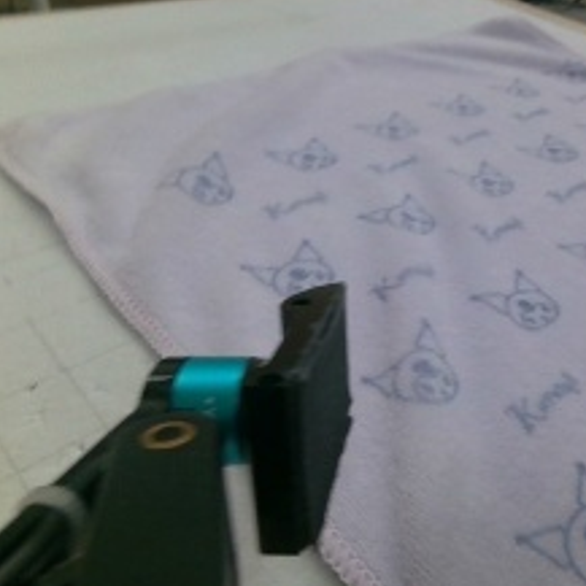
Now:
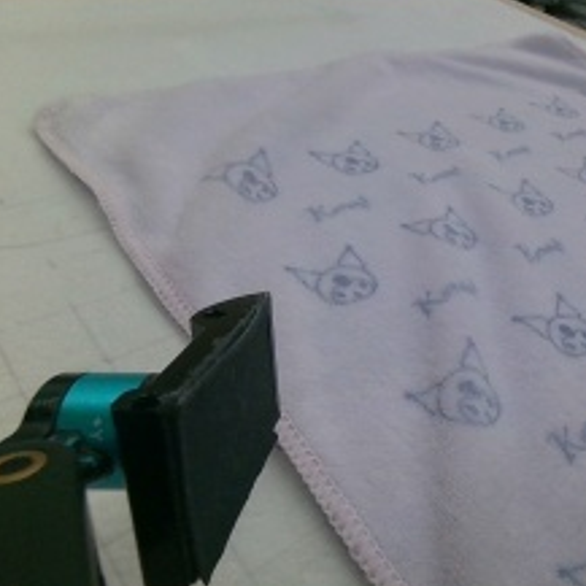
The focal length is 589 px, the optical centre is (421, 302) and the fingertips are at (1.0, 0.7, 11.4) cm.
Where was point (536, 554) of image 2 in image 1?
[493, 524]
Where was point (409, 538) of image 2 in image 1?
[365, 518]
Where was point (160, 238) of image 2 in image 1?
[115, 248]
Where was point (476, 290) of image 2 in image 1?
[433, 272]
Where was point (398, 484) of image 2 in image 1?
[354, 467]
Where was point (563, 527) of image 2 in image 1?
[521, 496]
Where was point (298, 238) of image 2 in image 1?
[254, 237]
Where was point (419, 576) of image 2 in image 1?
[376, 553]
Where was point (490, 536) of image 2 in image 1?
[446, 509]
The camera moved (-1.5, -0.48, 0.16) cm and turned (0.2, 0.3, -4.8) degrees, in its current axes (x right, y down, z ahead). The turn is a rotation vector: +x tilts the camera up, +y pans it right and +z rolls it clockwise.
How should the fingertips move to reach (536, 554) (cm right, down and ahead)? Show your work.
Same point in image 1: (493, 524)
Lens distortion: small
Without the rotation = (493, 524) rotated by (-0.2, -0.3, 4.8) degrees = (471, 531)
Parallax in x = 471 - 536 = -65 px
Pixels from centre = 471 - 421 = 50 px
Depth = (focal length · move right - pixels from centre · move ahead) / parallax = (589 · (-1.5) - 50 · 0.16) / (-65) = (-883.5 - 8) / (-65) = -891.5 / (-65) = 13.7 cm
Right of the camera = (x - centre x) · depth / focal length = (536 - 421) · 13.7 / 589 = 2.7 cm
Down from the camera = (y - centre y) · depth / focal length = (554 - 302) · 13.7 / 589 = 5.9 cm
From the fingertips = (right, down, depth) - fingertips = (2.7, 5.9, 13.7) - (1.0, 0.7, 11.4) = (1.7, 5.2, 2.3) cm
Between the fingers? no
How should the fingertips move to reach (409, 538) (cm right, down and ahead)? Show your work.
Same point in image 1: (365, 518)
Lens distortion: small
Without the rotation = (365, 518) rotated by (-0.2, -0.3, 4.8) degrees = (344, 515)
Parallax in x = 344 - 409 = -65 px
Pixels from centre = 344 - 421 = -77 px
Depth = (focal length · move right - pixels from centre · move ahead) / parallax = (589 · (-1.5) - (-77) · 0.16) / (-65) = (-883.5 - (-12.32)) / (-65) = -871.18 / (-65) = 13.4 cm
Right of the camera = (x - centre x) · depth / focal length = (409 - 421) · 13.4 / 589 = -0.3 cm
Down from the camera = (y - centre y) · depth / focal length = (538 - 302) · 13.4 / 589 = 5.4 cm
From the fingertips = (right, down, depth) - fingertips = (-0.3, 5.4, 13.4) - (1.0, 0.7, 11.4) = (-1.3, 4.7, 2.0) cm
Between the fingers? no
